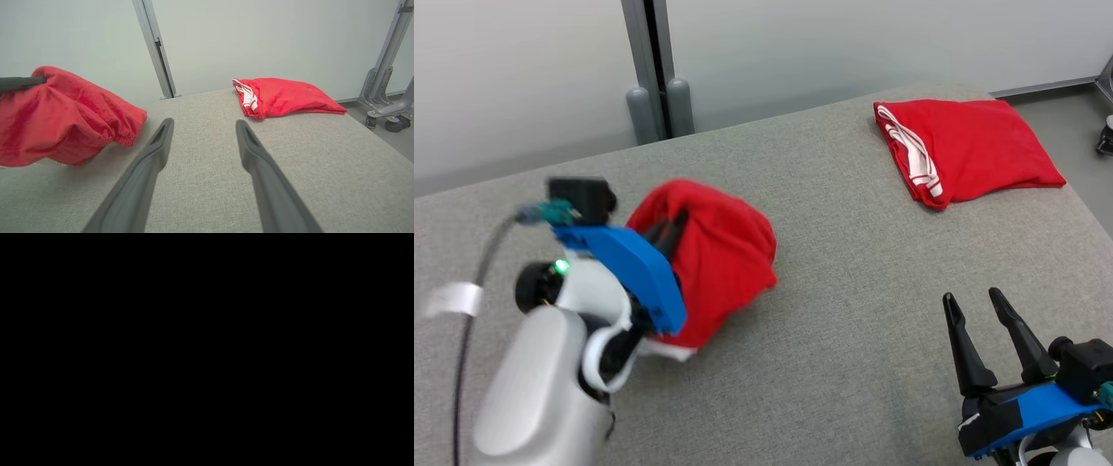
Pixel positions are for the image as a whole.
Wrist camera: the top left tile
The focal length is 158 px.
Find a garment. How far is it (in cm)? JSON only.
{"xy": [64, 113], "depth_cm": 18.9}
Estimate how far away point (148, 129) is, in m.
0.33
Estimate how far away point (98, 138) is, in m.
0.22
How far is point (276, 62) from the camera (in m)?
0.70
